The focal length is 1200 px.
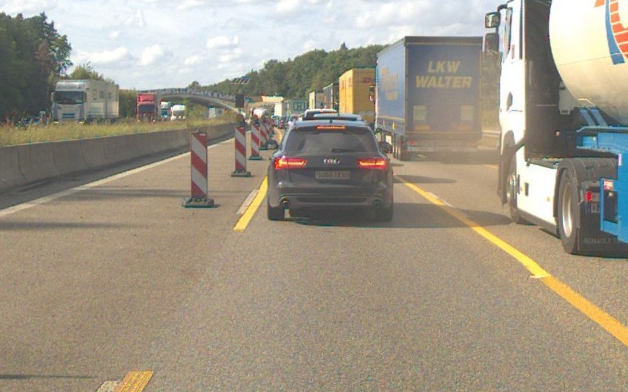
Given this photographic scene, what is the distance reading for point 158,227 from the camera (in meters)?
16.3

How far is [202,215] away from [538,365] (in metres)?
11.1

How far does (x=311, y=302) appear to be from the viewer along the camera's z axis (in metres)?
9.95

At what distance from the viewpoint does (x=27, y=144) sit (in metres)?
26.5

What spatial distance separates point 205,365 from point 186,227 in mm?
9092

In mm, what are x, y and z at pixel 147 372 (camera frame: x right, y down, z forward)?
(-978, 984, 7126)

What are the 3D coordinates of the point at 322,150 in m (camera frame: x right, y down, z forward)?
(0.12, -0.61, 16.65)

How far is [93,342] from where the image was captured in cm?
805

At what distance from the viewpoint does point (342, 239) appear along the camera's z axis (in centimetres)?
1487

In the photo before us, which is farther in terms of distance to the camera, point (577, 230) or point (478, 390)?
point (577, 230)

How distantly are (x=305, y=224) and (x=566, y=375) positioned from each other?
10.1 metres

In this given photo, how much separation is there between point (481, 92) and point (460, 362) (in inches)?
1257

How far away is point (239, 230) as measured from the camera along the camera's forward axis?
1593cm

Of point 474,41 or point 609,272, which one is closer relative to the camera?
point 609,272

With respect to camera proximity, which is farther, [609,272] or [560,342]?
[609,272]

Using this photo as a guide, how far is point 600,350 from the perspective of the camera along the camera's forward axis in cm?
810

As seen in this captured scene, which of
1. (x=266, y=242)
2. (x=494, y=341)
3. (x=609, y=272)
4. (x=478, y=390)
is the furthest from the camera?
(x=266, y=242)

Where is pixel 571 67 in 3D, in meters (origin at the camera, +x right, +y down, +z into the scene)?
(3.04, -1.44, 14.01)

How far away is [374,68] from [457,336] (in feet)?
190

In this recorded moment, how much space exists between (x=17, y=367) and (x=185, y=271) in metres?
4.53

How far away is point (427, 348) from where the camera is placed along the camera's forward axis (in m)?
8.03

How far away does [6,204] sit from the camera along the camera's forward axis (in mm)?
20123

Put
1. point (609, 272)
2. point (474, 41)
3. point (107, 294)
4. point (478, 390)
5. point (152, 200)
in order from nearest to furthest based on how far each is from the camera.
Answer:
point (478, 390) < point (107, 294) < point (609, 272) < point (152, 200) < point (474, 41)
